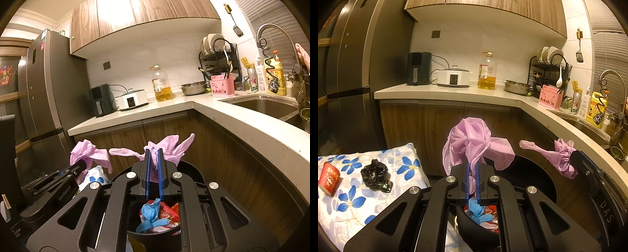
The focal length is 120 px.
point (x=162, y=46) depth	1104 mm.
depth to point (x=89, y=119)	1090 mm.
camera depth of point (x=226, y=87)	550 mm.
